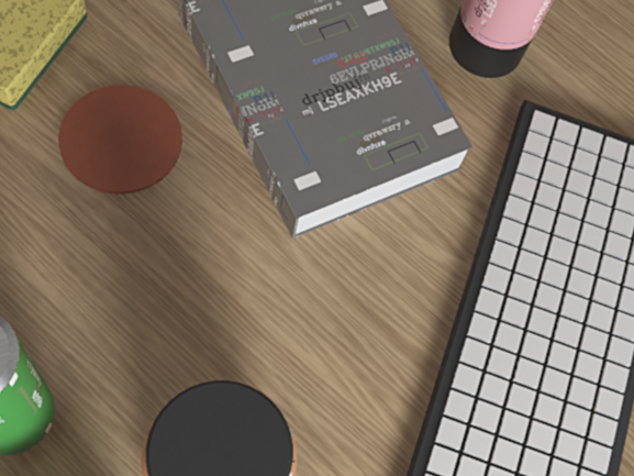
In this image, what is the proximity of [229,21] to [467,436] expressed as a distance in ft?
1.10

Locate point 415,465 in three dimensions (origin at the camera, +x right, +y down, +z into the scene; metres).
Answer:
(0.062, 0.144, 0.607)

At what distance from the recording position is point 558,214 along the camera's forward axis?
2.253 feet

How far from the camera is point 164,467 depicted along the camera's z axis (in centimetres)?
46.8

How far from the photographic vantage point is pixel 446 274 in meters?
0.68

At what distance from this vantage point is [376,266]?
2.207 feet

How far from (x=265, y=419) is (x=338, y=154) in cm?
23.9

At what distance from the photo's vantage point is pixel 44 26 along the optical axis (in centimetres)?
68.8

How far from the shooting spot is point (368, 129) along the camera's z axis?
67.5 centimetres

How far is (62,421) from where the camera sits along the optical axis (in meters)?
0.61

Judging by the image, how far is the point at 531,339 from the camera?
0.65 metres

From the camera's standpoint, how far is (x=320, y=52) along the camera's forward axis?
27.39 inches

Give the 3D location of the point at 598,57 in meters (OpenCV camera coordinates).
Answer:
(0.225, -0.144, 0.763)

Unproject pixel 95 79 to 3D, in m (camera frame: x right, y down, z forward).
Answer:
(-0.162, -0.115, 0.708)

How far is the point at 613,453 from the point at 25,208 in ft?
1.40

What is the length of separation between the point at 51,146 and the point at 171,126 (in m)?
0.09
